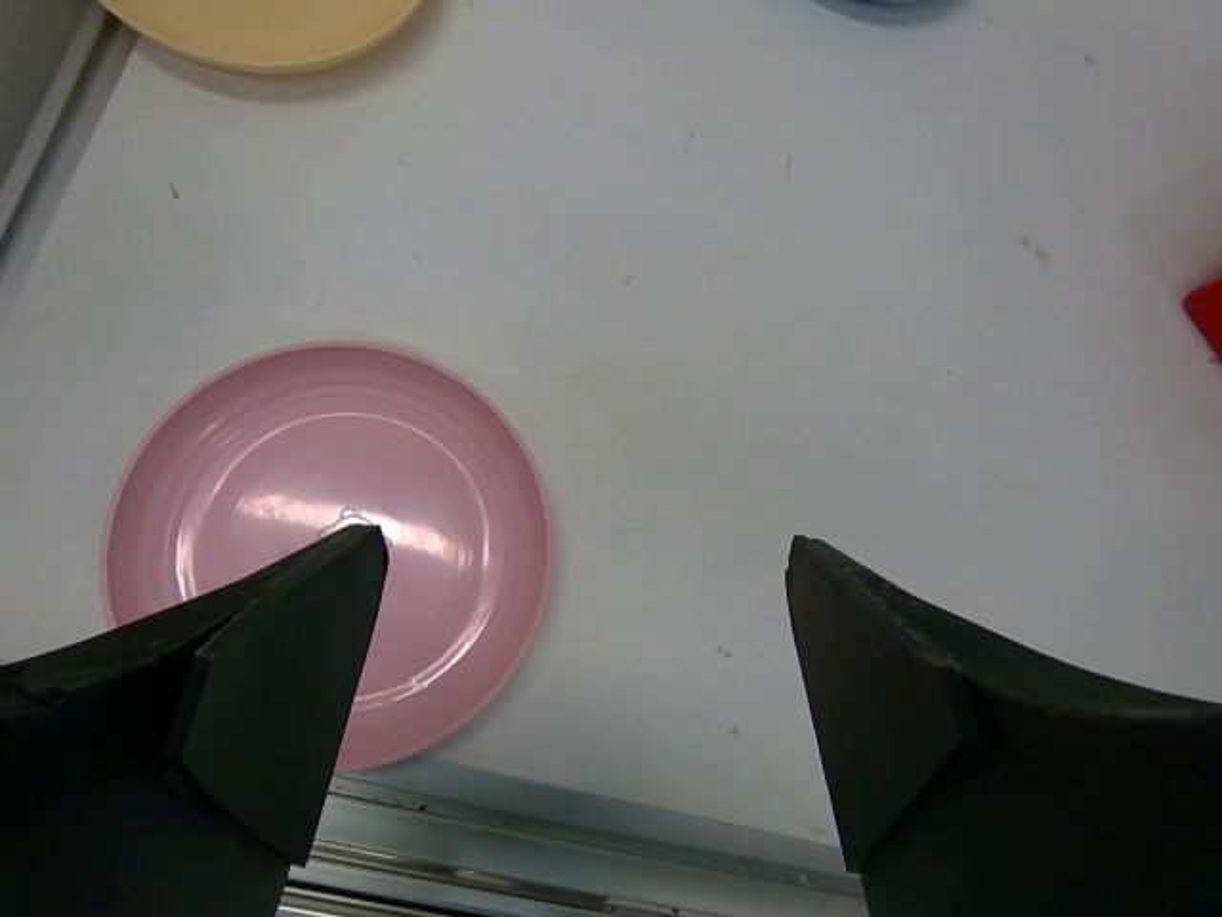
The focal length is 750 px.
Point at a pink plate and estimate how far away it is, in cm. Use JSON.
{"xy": [319, 438], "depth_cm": 36.9}
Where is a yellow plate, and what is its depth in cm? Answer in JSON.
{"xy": [252, 37], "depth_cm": 40.0}
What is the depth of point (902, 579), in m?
0.423
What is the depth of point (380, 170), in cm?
40.8
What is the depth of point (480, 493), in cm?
38.0
